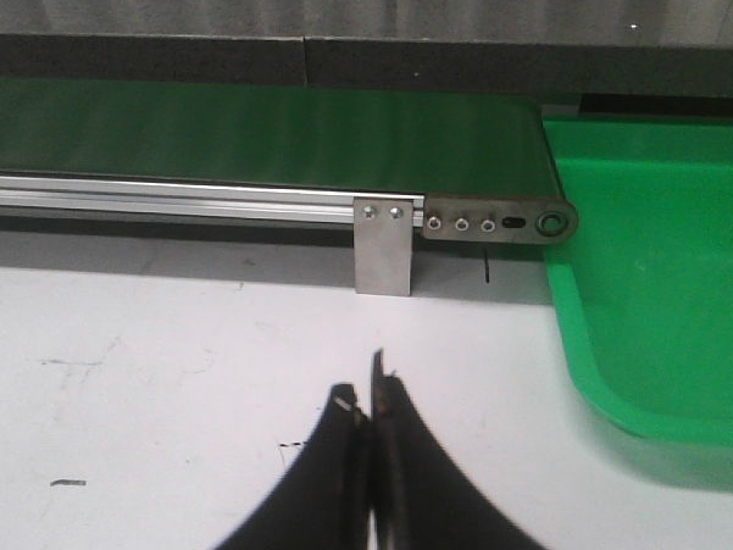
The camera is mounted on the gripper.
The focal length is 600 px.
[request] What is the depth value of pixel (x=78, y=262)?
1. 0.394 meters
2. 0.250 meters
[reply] 1. 0.394 meters
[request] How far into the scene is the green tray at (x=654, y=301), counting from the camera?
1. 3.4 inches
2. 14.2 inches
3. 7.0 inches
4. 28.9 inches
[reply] 2. 14.2 inches
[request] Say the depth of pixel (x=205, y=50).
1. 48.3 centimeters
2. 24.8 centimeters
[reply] 1. 48.3 centimeters
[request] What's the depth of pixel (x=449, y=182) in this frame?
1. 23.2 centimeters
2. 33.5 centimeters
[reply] 2. 33.5 centimeters
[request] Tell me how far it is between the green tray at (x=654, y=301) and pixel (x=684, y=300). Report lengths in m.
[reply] 0.018 meters
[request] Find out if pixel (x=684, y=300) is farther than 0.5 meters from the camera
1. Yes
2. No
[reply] 2. No
